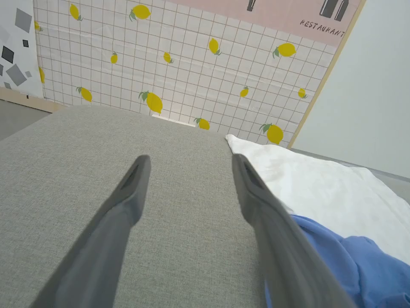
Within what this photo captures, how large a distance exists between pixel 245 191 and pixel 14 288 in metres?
0.205

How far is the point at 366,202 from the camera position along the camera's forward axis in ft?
1.246

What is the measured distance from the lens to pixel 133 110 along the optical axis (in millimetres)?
998

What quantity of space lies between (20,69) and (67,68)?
25.2cm

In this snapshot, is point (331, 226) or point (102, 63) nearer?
point (331, 226)

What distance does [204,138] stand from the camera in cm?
45.0

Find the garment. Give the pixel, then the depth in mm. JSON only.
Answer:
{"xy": [320, 187], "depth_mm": 380}

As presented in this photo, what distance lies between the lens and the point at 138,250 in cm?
20.8

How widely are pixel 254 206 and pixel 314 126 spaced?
4.012 ft

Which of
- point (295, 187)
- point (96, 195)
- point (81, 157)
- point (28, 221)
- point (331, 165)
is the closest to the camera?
point (28, 221)

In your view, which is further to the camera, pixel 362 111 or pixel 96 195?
pixel 362 111

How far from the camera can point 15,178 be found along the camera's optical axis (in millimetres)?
238

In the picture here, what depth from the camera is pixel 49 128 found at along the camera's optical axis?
34.7 centimetres

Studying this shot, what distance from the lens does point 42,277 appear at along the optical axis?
16.4 centimetres

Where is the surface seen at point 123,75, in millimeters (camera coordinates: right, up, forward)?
(-371, 360, 909)

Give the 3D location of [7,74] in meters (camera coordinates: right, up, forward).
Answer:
(-0.992, 0.400, 0.911)

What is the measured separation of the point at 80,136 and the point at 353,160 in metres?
1.396

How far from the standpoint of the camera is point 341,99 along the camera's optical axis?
3.548 ft
